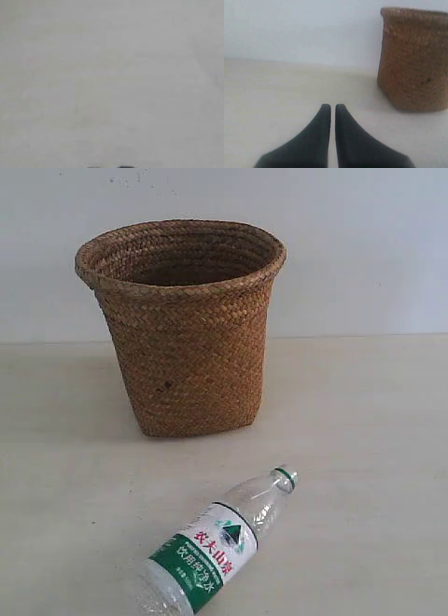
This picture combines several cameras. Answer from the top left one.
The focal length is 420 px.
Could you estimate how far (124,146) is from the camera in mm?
349

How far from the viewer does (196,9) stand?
0.537 meters

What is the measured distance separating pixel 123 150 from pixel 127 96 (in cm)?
7.1

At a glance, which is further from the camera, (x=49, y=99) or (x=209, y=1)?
(x=209, y=1)

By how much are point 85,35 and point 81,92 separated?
4.49 inches

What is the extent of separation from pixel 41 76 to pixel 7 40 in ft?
0.327

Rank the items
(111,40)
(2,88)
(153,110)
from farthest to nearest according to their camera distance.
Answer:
(111,40)
(2,88)
(153,110)

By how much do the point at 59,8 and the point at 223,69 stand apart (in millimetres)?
256

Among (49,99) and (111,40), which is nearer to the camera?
(49,99)

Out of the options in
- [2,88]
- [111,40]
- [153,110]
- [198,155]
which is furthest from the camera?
[111,40]

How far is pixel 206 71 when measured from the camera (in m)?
0.427

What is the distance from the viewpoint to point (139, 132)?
361 millimetres

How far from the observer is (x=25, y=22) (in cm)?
55.1

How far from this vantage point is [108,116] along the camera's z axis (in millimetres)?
382

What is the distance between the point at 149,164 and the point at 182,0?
0.299 m

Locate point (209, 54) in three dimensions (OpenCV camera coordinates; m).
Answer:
(0.104, -0.031, 0.450)

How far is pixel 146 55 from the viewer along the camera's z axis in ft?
1.511

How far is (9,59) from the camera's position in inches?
18.86

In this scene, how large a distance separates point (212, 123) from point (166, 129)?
1.57 inches

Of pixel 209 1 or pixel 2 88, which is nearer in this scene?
pixel 2 88

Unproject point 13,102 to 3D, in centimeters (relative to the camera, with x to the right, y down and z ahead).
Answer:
(-9.7, 1.8, 41.4)

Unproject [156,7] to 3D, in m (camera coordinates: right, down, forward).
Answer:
(0.059, -0.100, 0.552)

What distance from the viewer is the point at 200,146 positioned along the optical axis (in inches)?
13.43
